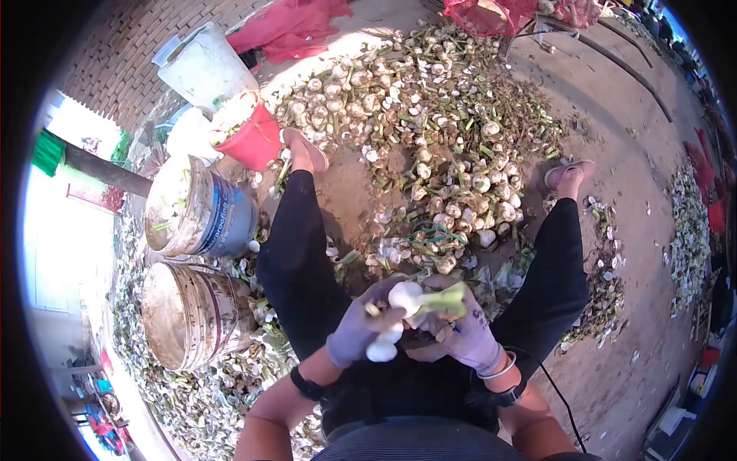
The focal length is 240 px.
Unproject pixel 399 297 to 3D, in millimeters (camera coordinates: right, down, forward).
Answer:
(20, 86, 331)

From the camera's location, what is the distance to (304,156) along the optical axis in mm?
717

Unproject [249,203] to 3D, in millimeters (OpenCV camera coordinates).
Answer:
(-500, -122, 761)

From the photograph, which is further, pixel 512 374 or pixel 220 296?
pixel 220 296

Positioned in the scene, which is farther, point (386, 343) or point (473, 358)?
point (386, 343)

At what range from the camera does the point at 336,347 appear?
0.313 m

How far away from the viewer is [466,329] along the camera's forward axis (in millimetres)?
283

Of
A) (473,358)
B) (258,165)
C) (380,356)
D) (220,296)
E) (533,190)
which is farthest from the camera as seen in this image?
(258,165)

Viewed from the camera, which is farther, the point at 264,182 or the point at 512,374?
the point at 264,182

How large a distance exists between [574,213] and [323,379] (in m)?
0.776

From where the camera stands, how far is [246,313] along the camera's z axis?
633mm

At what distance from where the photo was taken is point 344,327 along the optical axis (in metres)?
0.325

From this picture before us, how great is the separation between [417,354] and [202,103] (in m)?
1.332

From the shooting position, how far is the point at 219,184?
0.597 meters

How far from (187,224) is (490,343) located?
0.708 metres

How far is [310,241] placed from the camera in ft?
1.775

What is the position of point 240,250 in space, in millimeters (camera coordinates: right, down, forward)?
(-544, 50, 767)

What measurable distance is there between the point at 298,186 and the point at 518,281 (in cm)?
72.7

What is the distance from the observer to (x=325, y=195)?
794mm

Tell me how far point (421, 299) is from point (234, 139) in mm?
733

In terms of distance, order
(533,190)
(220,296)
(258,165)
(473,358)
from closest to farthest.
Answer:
(473,358) < (220,296) < (533,190) < (258,165)

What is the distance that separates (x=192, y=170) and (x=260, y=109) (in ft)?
1.068

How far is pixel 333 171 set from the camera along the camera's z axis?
0.807m
